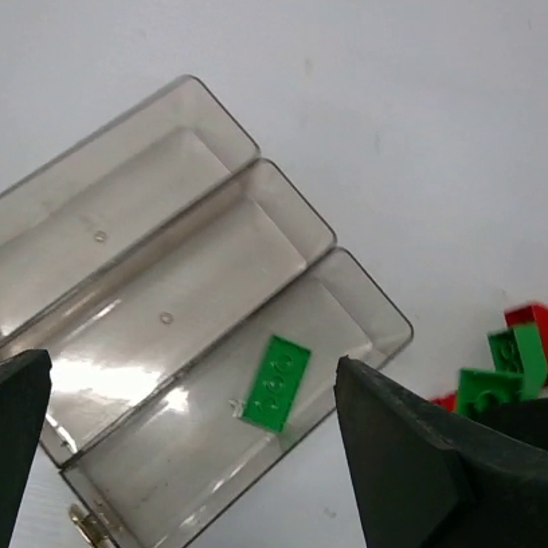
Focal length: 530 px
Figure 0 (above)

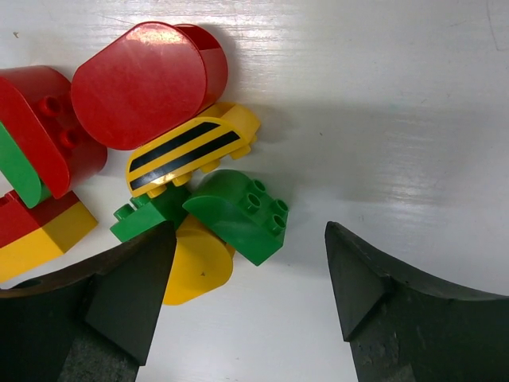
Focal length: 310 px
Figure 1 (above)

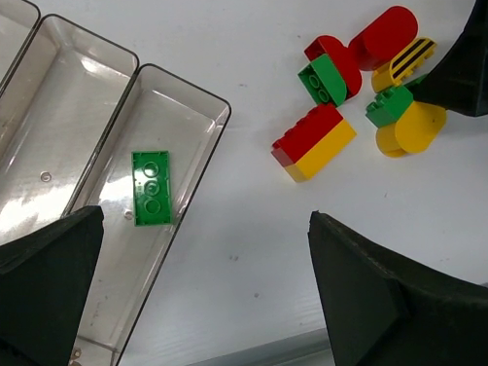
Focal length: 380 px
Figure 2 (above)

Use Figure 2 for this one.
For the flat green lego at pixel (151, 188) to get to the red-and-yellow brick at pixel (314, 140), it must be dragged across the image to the right.
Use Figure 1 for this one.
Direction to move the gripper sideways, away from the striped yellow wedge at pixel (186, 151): right.
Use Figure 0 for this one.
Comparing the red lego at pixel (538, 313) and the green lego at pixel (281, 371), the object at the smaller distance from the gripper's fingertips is the green lego.
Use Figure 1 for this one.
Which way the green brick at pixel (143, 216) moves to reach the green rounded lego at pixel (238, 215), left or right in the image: right.
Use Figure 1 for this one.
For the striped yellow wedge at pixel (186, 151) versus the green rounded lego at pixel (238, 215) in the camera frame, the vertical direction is up.
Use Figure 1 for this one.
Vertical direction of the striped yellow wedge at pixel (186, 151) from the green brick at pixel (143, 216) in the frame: up
